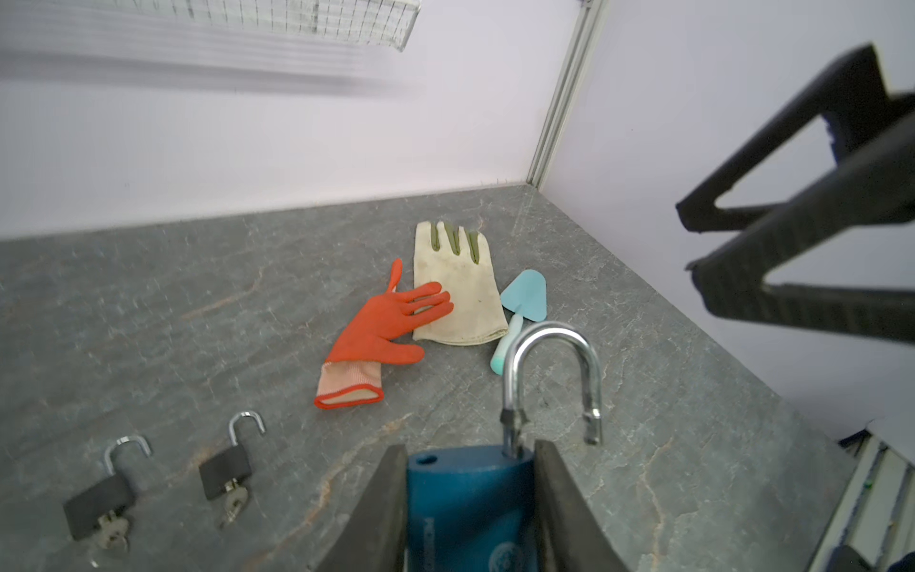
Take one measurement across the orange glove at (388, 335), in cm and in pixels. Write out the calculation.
True size: about 18.1 cm
Opposite edges: (335, 408), (427, 283)
Size in pixels = sqrt((427 - 335)^2 + (408 - 283)^2) = 155 px
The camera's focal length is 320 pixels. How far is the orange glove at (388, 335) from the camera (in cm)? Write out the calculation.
Depth = focal length * true size / size in pixels = 320 * 18.1 / 155 = 37.4 cm
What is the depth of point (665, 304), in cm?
57.5
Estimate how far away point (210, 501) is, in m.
0.26
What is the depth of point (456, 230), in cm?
58.5
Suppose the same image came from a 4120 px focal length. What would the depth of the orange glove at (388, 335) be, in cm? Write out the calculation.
Depth = focal length * true size / size in pixels = 4120 * 18.1 / 155 = 481.1 cm
